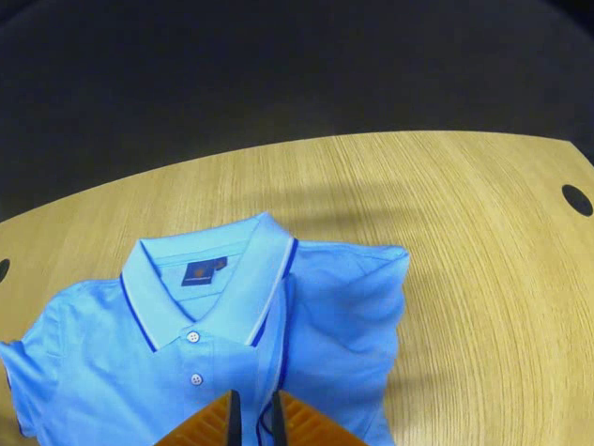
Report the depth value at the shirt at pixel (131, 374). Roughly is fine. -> 18 centimetres
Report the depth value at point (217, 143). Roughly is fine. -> 33 centimetres
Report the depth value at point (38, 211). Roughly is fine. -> 35 centimetres
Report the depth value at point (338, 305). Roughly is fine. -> 21 centimetres
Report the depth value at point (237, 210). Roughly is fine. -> 29 centimetres
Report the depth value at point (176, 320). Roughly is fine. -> 21 centimetres
